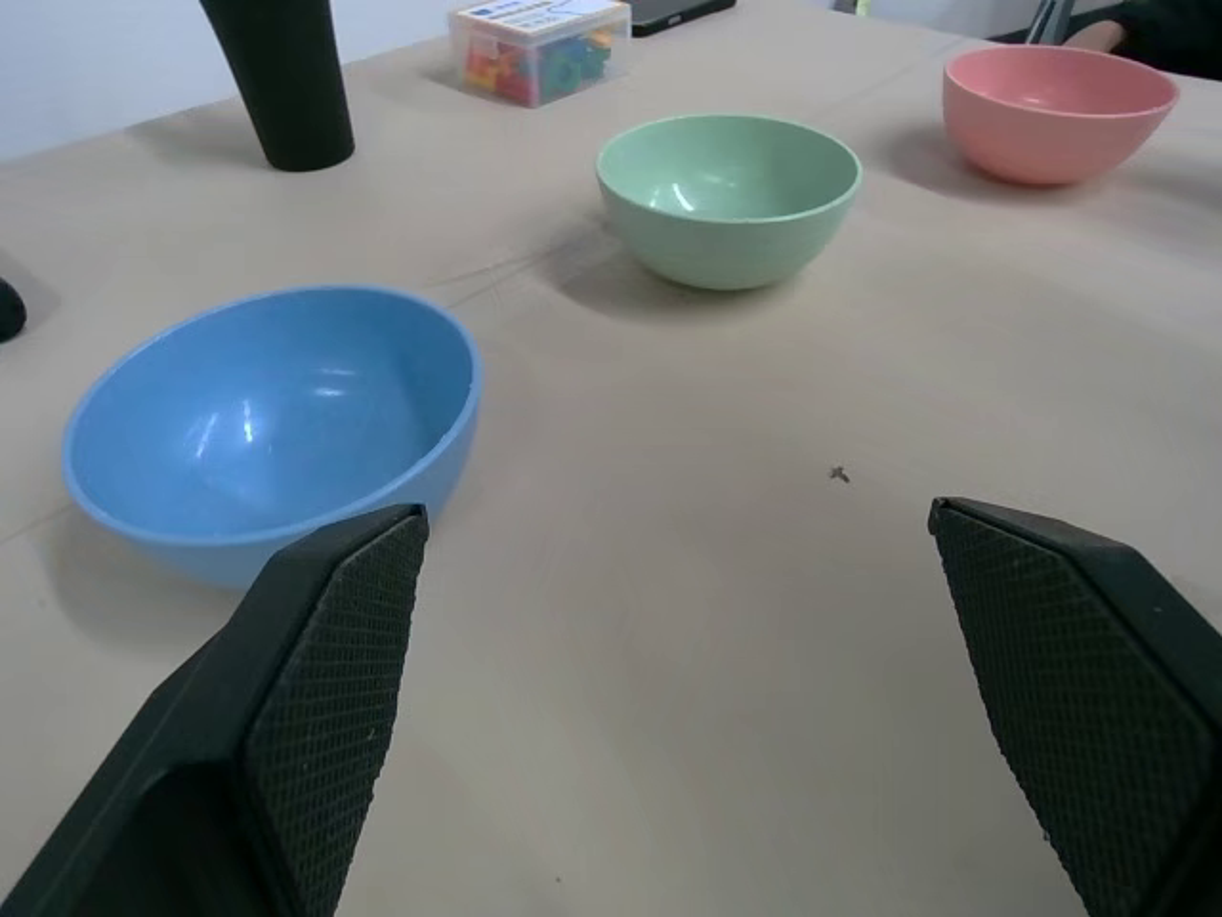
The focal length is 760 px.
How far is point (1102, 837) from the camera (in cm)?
6.8
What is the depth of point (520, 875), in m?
0.191
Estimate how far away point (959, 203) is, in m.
0.461
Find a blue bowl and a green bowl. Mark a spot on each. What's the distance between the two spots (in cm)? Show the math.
Blue bowl: at (291, 411), depth: about 30.4 cm
Green bowl: at (722, 201), depth: about 43.6 cm
Gap in the image plane: about 23.4 cm
Depth gap = 43.6 - 30.4 = 13.2 cm
Straight-line distance = sqrt(gap in the image plane^2 + depth gap^2) = sqrt(23.4^2 + 13.2^2) = 26.9 cm
